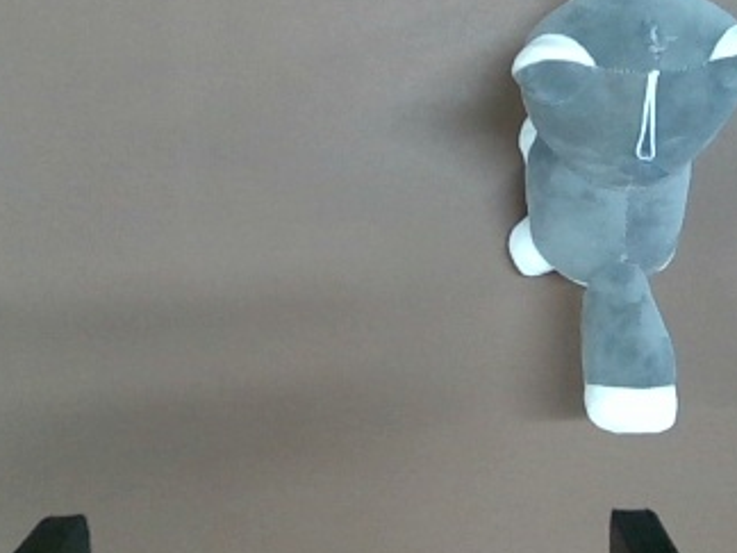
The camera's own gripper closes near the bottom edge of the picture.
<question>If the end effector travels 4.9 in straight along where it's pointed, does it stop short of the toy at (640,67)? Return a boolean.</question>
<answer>true</answer>
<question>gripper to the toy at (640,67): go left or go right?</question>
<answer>right</answer>
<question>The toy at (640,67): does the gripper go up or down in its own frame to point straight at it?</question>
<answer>up</answer>
